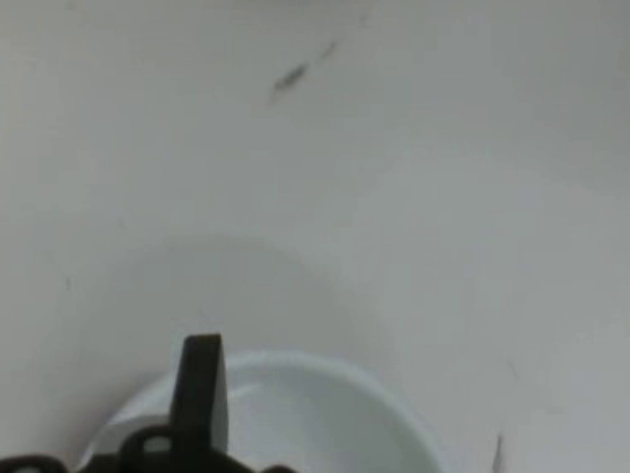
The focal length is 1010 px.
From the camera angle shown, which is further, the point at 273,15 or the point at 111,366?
the point at 273,15

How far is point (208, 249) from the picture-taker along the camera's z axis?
453mm

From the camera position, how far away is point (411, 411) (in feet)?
1.18

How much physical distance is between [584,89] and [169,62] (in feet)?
0.67

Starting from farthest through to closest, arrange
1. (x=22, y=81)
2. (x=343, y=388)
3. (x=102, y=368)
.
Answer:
(x=22, y=81) → (x=102, y=368) → (x=343, y=388)

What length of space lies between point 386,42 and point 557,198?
4.42 inches

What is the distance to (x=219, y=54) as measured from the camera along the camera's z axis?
1.603 feet

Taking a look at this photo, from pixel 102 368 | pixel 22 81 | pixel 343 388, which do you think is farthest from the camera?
pixel 22 81

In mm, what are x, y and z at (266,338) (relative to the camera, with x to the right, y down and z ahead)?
(-21, 45, 442)

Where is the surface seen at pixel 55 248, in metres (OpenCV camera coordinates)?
(-0.115, 0.005, 0.445)

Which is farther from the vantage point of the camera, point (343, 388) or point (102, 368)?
point (102, 368)

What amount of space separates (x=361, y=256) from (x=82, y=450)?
149 millimetres

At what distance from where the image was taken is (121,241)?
450mm

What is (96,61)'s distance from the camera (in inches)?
18.87

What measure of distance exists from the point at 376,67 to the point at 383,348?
0.14 metres

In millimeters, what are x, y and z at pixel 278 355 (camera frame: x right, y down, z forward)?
(-13, 42, 356)

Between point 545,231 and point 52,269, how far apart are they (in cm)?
22.6

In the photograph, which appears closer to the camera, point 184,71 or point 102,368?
point 102,368

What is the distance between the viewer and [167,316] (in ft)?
1.44

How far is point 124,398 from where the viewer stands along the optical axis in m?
0.42

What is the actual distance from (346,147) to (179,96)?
8.3cm

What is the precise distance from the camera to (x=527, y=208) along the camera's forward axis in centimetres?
47.9

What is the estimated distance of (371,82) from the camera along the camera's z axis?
493mm
